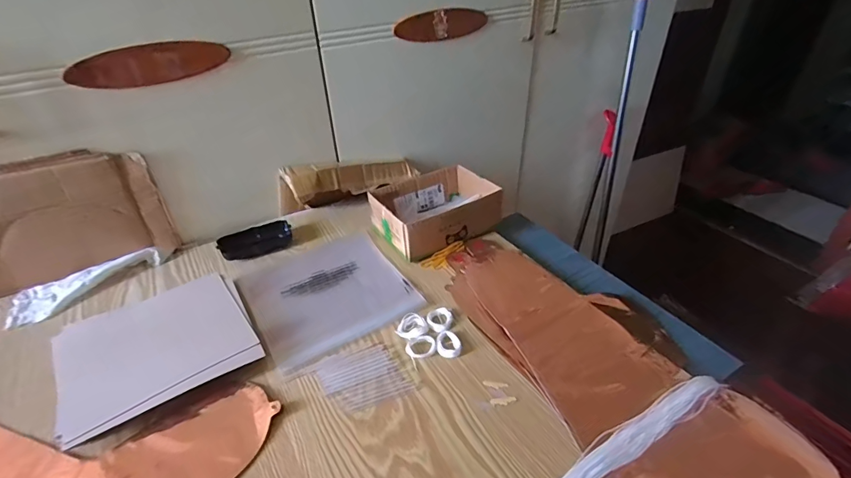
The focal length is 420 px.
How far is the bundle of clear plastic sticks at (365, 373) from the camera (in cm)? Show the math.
Endpoints: (324, 392), (399, 363)
Actual span ≈ 9.1 cm
Span in the image = √((399 − 324)² + (392 − 363)²) = 80 px
Distance from the camera = focal length × actual span ÷ span in the image = 420 × 9.1 ÷ 80 = 47.8 cm
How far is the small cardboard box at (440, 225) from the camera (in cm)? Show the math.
Endpoints: (379, 231), (502, 189)
Actual span ≈ 21.1 cm
Span in the image = √((502 − 379)² + (231 − 189)²) = 130 px
Distance from the camera = focal length × actual span ÷ span in the image = 420 × 21.1 ÷ 130 = 68.2 cm
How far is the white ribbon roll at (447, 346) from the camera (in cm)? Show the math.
Endpoints: (448, 330), (448, 358)
Actual span ≈ 3.4 cm
Span in the image = 358 − 330 = 28 px
Distance from the camera = focal length × actual span ÷ span in the image = 420 × 3.4 ÷ 28 = 51.0 cm
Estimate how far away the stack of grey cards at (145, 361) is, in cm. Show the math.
Endpoints: (55, 430), (256, 333)
Actual span ≈ 26.7 cm
Span in the image = √((256 − 55)² + (430 − 333)²) = 223 px
Distance from the camera = focal length × actual span ÷ span in the image = 420 × 26.7 ÷ 223 = 50.3 cm
